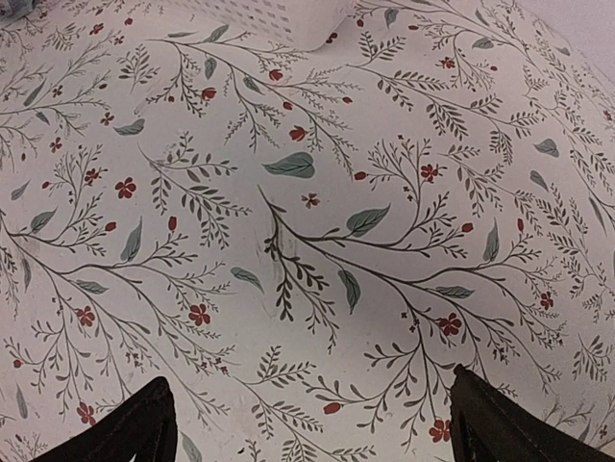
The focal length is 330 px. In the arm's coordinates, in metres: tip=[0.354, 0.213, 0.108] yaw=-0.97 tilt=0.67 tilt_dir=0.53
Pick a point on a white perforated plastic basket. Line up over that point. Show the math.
White perforated plastic basket: at (302, 24)
Where the gripper would land: (304, 351)
Gap right in the image ~ 0.002 m
Gap up in the image ~ 0.207 m
Image right, in the arm's axes = (cos(yaw), sin(yaw)) = (cos(-0.97), sin(-0.97)) = (0.565, -0.825)
Image up, in the arm's axes = (-sin(yaw), cos(yaw)) = (0.825, 0.565)
Move = gap right * image right + gap up * image up = 0.002 * (0.565, -0.825) + 0.207 * (0.825, 0.565) = (0.172, 0.115) m
Goal = tip + move = (0.354, 0.213) + (0.172, 0.115) = (0.526, 0.328) m
Distance to move = sqrt(0.172**2 + 0.115**2) = 0.207 m
Lined up to begin with (within 0.02 m)? 0.207 >= 0.02, so no
